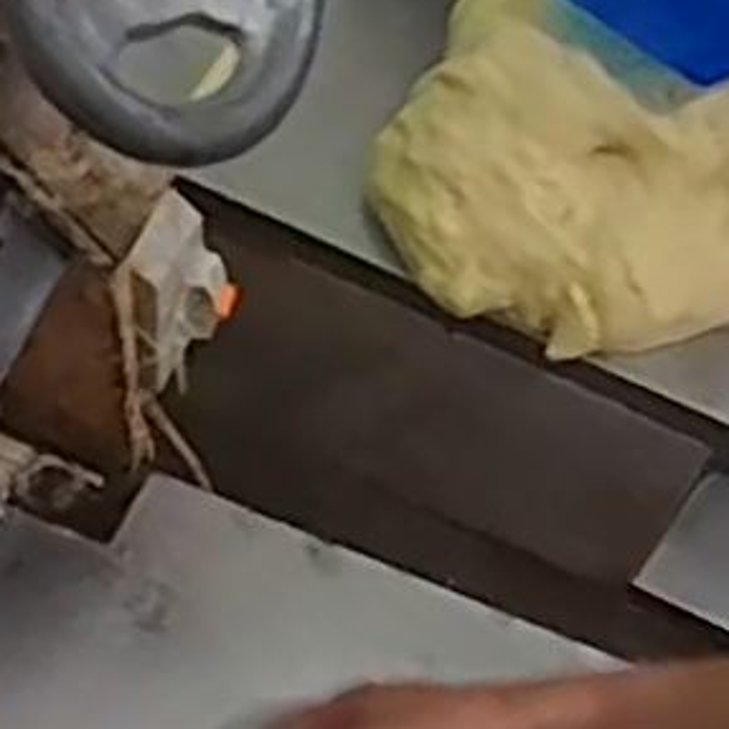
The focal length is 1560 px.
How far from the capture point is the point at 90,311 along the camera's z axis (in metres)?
0.652

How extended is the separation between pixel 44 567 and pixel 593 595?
1.235 feet

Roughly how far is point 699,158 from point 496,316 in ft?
0.396

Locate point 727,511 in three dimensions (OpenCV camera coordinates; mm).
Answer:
(243, 99, 1048)

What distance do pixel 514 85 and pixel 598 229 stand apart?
0.079 metres

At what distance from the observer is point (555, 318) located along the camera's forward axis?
76.1cm

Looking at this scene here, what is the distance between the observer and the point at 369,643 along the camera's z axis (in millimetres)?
771

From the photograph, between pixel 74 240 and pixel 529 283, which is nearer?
pixel 74 240

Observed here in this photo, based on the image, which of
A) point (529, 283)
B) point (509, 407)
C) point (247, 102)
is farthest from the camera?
point (509, 407)

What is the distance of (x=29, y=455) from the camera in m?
0.800

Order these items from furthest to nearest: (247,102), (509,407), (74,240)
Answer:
(509,407)
(74,240)
(247,102)

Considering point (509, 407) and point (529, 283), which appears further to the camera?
point (509, 407)

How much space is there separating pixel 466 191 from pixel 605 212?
0.219ft

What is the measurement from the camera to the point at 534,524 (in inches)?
38.74

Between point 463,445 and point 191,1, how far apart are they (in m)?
0.531

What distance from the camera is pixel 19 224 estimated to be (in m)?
0.552

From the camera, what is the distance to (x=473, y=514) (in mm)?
992

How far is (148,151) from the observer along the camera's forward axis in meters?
0.450

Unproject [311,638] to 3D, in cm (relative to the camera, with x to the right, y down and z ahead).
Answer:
(-2.7, 13.8, 77.6)

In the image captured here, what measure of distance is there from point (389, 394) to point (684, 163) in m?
0.275

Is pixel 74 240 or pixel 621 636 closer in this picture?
pixel 74 240

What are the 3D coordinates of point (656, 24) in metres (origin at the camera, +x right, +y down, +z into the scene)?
(0.135, -0.156, 0.743)

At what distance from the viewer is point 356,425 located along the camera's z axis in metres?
0.981
